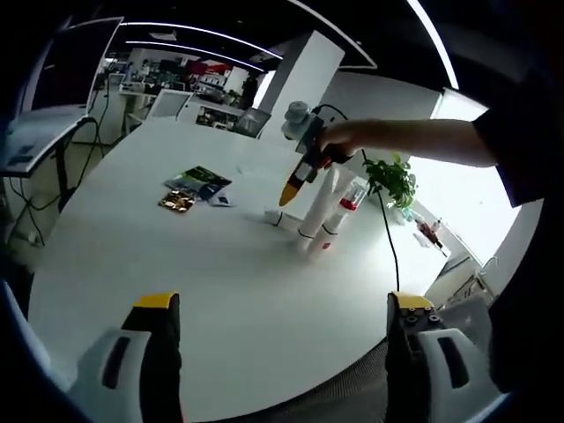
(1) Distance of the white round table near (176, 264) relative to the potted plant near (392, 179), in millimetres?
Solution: 1109
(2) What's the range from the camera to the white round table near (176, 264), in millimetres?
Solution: 226
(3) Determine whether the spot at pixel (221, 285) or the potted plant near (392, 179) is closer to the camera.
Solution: spot at pixel (221, 285)
